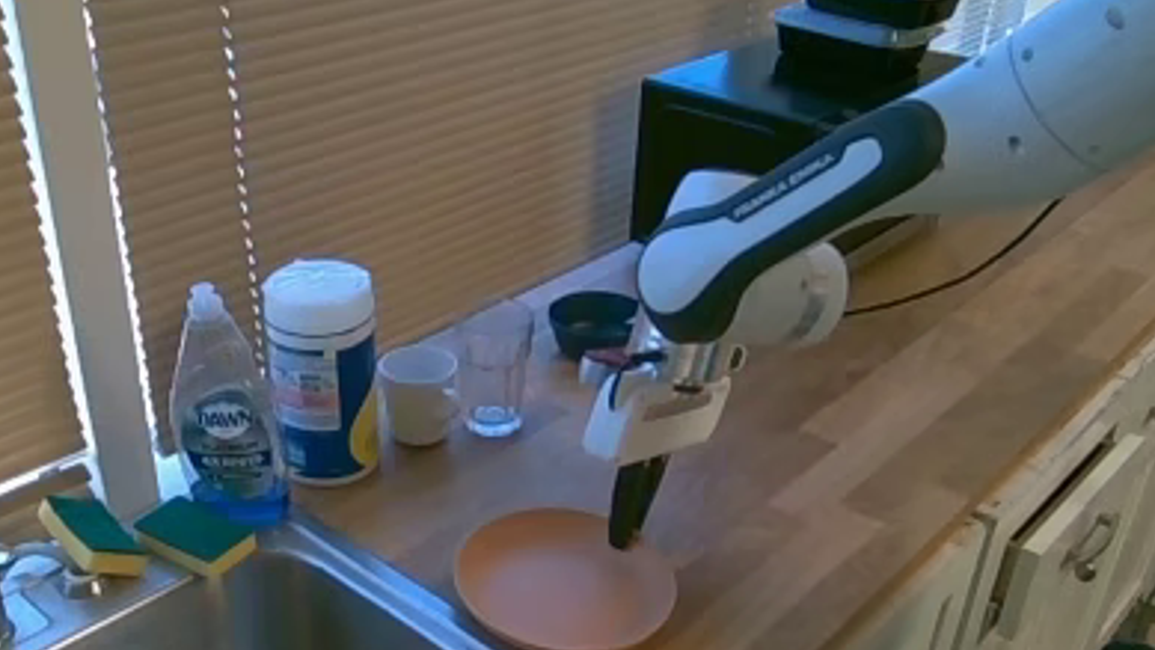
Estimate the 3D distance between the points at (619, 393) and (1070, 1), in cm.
42.3
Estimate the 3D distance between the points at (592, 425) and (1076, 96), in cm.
43.3
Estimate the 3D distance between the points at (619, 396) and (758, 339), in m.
0.12
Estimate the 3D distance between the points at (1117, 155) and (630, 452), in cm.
42.3
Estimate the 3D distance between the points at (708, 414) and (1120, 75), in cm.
49.0
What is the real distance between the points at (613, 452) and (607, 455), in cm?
0.6
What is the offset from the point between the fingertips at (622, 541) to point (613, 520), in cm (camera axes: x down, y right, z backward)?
-2.1, -1.1, 1.5
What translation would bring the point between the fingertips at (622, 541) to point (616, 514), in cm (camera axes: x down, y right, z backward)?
-2.7, -0.9, 1.9
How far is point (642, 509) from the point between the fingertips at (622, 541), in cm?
3.7
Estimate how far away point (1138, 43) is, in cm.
68.0
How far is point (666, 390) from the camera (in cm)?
102.5
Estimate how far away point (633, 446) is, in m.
1.01
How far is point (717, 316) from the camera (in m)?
0.88
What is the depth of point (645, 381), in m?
0.99
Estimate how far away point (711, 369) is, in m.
1.02
